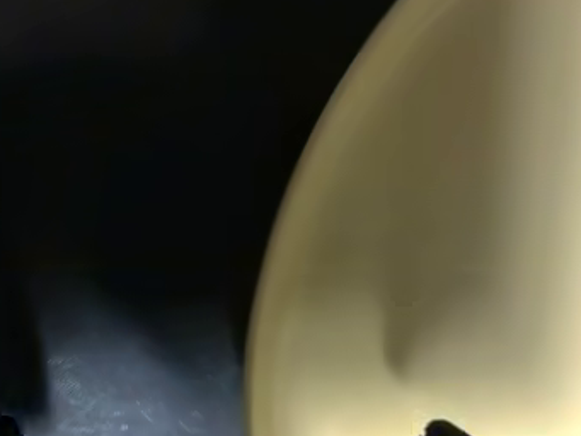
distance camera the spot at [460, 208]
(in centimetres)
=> Roughly 10.7 centimetres from the viewpoint.
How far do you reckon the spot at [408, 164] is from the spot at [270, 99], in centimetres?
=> It's about 2.8 centimetres.
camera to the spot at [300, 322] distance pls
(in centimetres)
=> 10.3 centimetres, roughly.
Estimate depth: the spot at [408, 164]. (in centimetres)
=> The depth is 10.3 centimetres.
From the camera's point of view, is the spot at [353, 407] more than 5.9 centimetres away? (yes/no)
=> Yes
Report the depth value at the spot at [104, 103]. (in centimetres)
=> Looks like 9.0 centimetres.
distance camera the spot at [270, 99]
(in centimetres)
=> It's roughly 9.7 centimetres from the lens.
